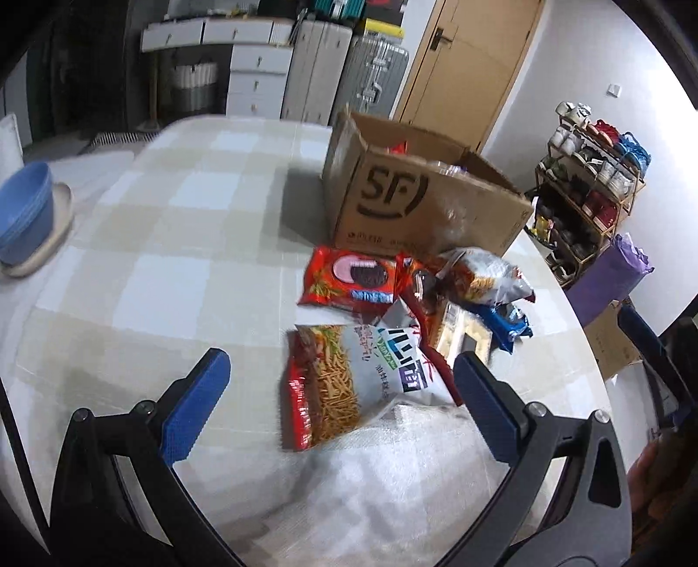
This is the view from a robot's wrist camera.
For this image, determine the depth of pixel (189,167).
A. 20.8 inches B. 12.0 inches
B
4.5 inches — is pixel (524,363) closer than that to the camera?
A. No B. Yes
A
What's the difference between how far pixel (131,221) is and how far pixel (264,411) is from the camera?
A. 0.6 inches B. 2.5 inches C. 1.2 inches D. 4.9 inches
B
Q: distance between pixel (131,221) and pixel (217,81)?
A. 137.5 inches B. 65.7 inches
B
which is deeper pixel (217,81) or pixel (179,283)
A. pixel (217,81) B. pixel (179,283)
A
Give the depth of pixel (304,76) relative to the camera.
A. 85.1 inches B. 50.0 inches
B
